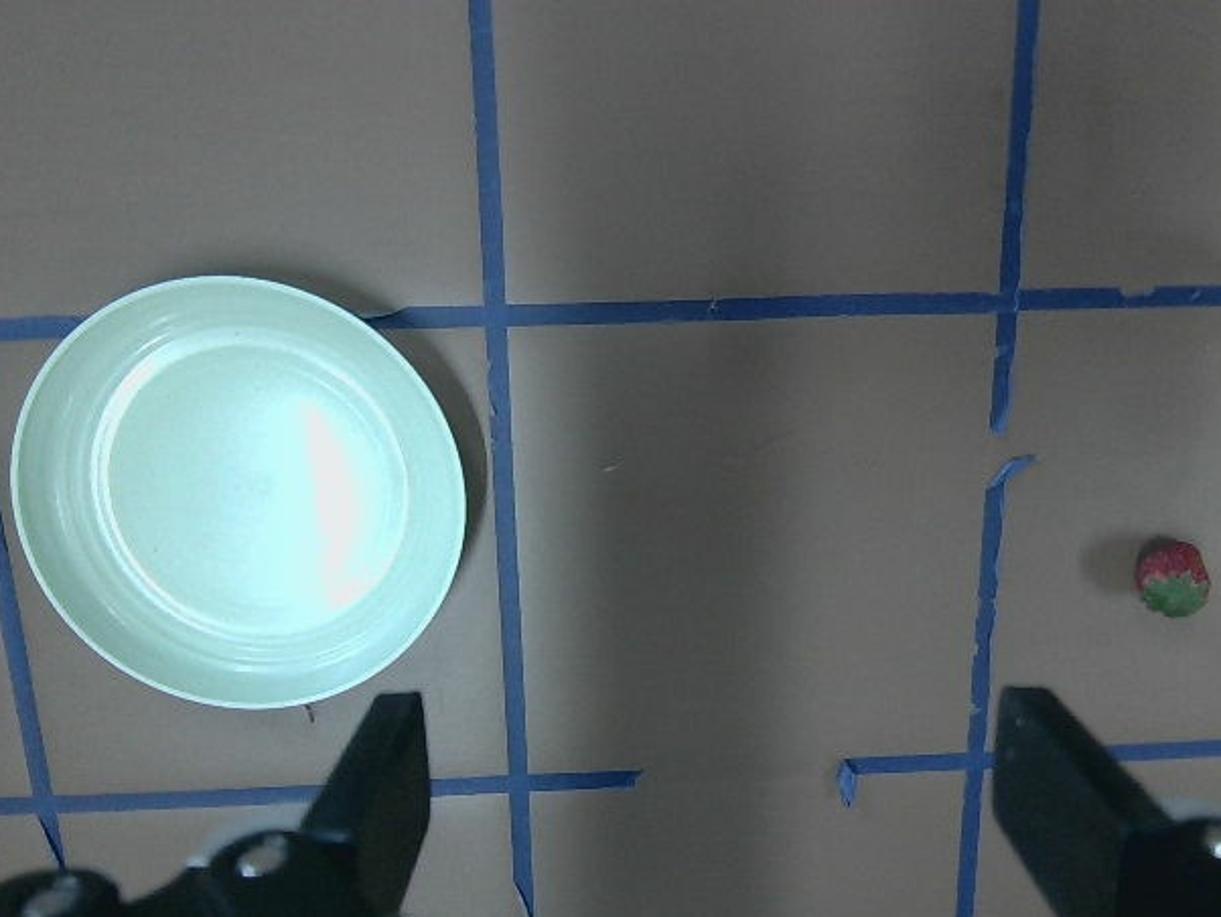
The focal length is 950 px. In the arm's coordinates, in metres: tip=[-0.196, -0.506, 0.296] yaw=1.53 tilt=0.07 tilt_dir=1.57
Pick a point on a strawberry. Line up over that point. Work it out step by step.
Strawberry: at (1173, 579)
Going straight down, the gripper lands at: (635, 440)
Gap right in the image ≈ 0.254 m
Gap up in the image ≈ -0.070 m
Image right, in the arm's axes = (cos(yaw), sin(yaw)) = (cos(1.53), sin(1.53)) = (0.041, 0.999)
Image up, in the arm's axes = (-sin(yaw), cos(yaw)) = (-0.999, 0.041)
Move = gap right · image right + gap up · image up = 0.254 · (0.041, 0.999) + (-0.070) · (-0.999, 0.041) = (0.080, 0.251) m
Target = tip + move = (-0.196, -0.506) + (0.080, 0.251) = (-0.116, -0.255) m
Distance to move = √(0.080² + 0.251²) = 0.263 m
Lined up before the move (within 0.02 m)? 0.263 ≥ 0.02, so no
